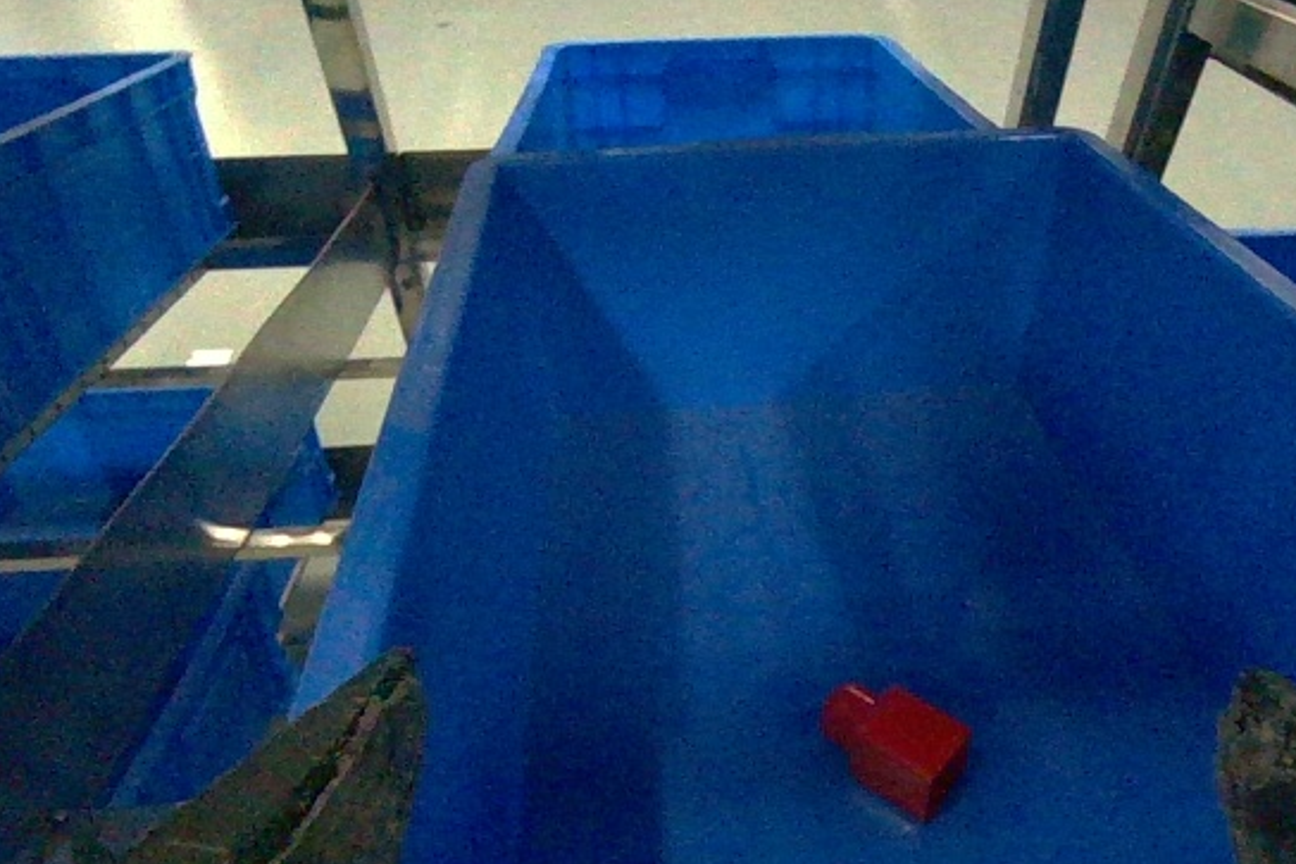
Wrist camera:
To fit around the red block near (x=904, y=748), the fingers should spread 5.9 cm.
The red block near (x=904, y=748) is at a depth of 37.2 cm.
